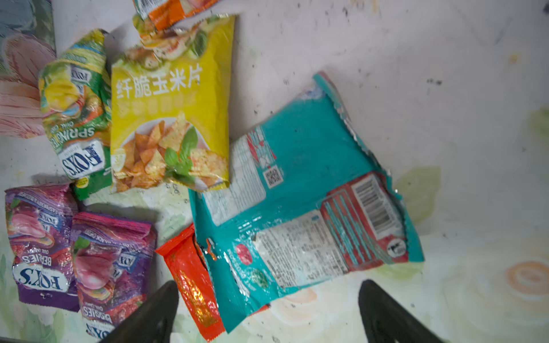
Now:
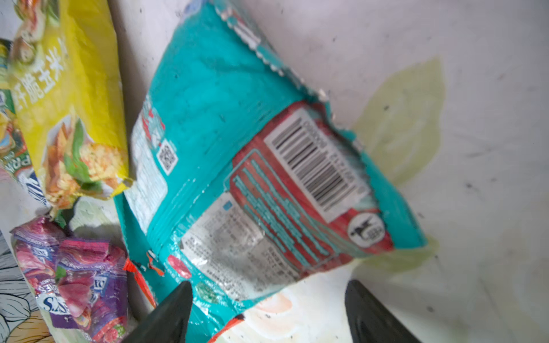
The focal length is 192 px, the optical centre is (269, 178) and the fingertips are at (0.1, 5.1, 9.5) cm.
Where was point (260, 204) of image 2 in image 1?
[337, 221]
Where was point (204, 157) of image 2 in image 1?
[307, 185]
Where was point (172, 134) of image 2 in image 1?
[283, 164]
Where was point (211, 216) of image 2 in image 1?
[299, 222]
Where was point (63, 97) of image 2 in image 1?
[173, 103]
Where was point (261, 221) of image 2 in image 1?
[334, 231]
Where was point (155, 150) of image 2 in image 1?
[263, 169]
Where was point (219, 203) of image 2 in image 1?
[309, 215]
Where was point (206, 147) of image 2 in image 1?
[311, 180]
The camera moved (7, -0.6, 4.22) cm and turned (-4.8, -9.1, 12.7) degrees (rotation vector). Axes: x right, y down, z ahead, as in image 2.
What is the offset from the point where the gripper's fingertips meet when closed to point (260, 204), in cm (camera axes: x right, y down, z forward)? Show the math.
Same point in image 1: (337, 221)
Lens distortion: small
Without the rotation = (337, 221) rotated by (4.8, 9.1, -12.7) degrees = (379, 187)
Disparity in x = 379 - 260 = 119 px
Pixels from centre = 379 - 269 = 110 px
Depth = (focal length · move right - pixels from centre · move ahead) / disparity = (192 · 7 - 110 · 4.22) / 119 = (1344 - 464.2) / 119 = 879.8 / 119 = 7.4 cm
Right of the camera = (x - centre x) · depth / focal length = (260 - 269) · 7.4 / 192 = -0.3 cm
Down from the camera = (y - centre y) · depth / focal length = (204 - 178) · 7.4 / 192 = 1.0 cm
Offset = (right, down, depth) - fingertips = (-0.3, 1.0, 7.4) - (0.1, 5.1, 9.5) = (-0.4, -4.1, -2.1) cm
Is that point where the fingertips would close? no
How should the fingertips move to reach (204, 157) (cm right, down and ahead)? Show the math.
Same point in image 1: (307, 185)
Lens distortion: small
Without the rotation = (307, 185) rotated by (4.8, 9.1, -12.7) degrees = (339, 157)
Disparity in x = 339 - 204 = 135 px
Pixels from centre = 339 - 269 = 70 px
Depth = (focal length · move right - pixels from centre · move ahead) / disparity = (192 · 7 - 70 · 4.22) / 135 = (1344 - 295.4) / 135 = 1048.6 / 135 = 7.8 cm
Right of the camera = (x - centre x) · depth / focal length = (204 - 269) · 7.8 / 192 = -2.6 cm
Down from the camera = (y - centre y) · depth / focal length = (157 - 178) · 7.8 / 192 = -0.9 cm
Offset = (right, down, depth) - fingertips = (-2.6, -0.9, 7.8) - (0.1, 5.1, 9.5) = (-2.7, -6.0, -1.7) cm
Is that point where the fingertips would close? no
